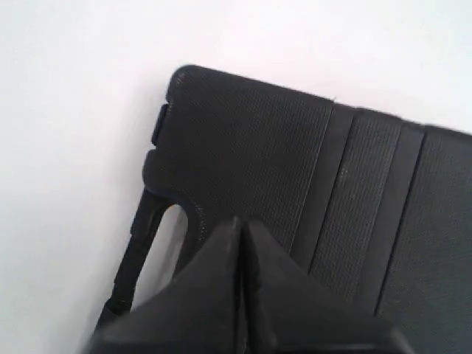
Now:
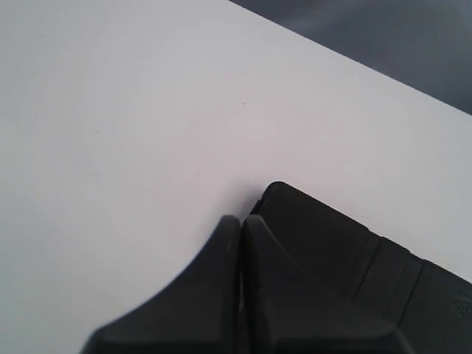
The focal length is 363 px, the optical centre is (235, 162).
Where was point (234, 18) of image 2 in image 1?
out of view
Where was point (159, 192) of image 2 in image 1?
[38, 128]
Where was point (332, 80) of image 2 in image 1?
out of view
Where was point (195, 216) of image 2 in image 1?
[97, 147]
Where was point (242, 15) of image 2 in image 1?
out of view
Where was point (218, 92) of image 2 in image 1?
out of view
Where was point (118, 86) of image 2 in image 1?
out of view
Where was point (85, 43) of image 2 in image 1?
out of view
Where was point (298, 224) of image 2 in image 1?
[226, 124]
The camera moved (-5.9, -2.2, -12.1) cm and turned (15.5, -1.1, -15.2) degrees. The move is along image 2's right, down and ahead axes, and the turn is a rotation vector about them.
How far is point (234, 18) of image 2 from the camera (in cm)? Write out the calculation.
In image 1: out of view, so can't triangulate
Depth ≈ 50.3 cm
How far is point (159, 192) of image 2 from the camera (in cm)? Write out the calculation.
In image 1: (38, 128)
Lens distortion: small
Without the rotation = (38, 128) rotated by (-15.5, 1.1, 15.2) degrees = (51, 176)
Disparity in x = 51 - 159 = -108 px
Pixels from centre = 51 - 235 = -184 px
Depth = (focal length · move right - pixels from centre · move ahead) / disparity = (363 · (-5.9) - (-184) · (-12.1)) / (-108) = (-2141.7 - 2226.4) / (-108) = -4368.1 / (-108) = 40.4 cm
